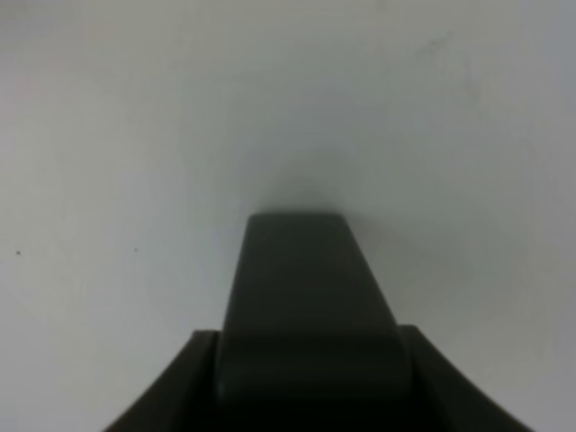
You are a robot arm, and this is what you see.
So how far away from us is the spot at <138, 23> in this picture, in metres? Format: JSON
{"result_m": 0.177}
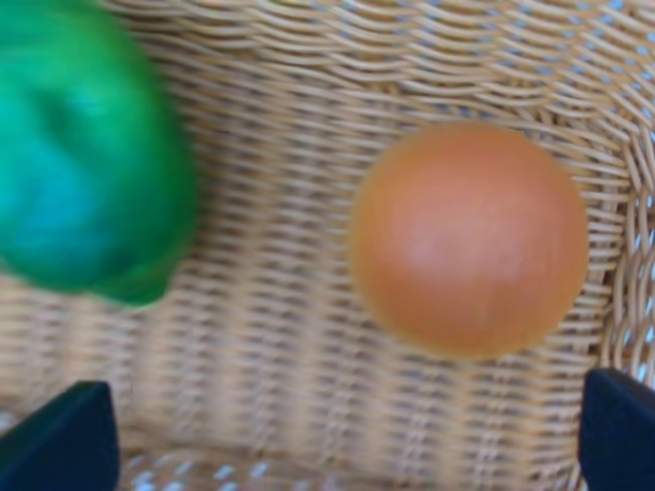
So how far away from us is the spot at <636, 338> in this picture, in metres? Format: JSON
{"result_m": 0.200}
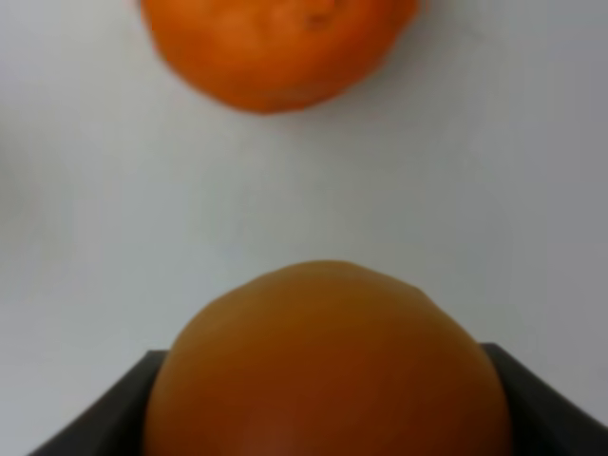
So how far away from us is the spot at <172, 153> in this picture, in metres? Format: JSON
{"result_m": 0.197}
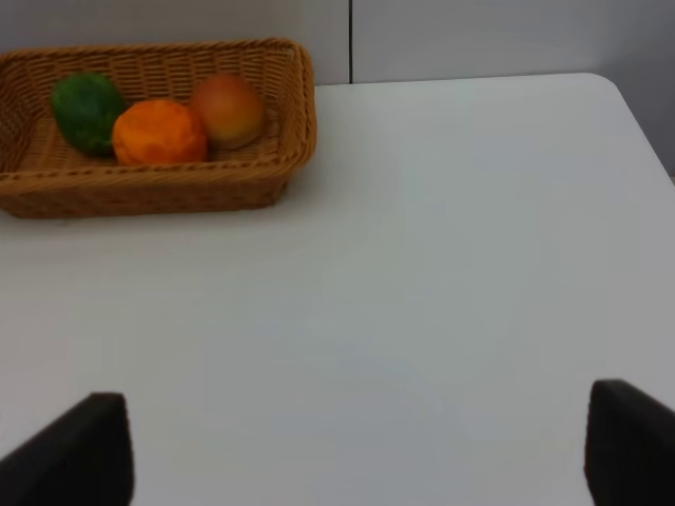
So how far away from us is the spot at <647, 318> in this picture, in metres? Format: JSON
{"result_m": 0.458}
